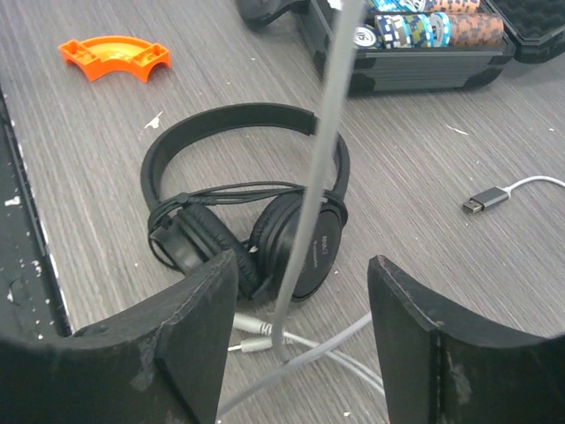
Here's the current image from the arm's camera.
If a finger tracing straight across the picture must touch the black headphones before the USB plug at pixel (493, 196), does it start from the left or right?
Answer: left
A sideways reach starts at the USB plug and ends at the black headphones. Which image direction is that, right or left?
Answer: left
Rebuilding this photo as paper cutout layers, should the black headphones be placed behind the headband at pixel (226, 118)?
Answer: no
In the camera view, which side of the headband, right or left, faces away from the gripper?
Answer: left
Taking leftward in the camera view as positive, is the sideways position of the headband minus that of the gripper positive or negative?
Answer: positive
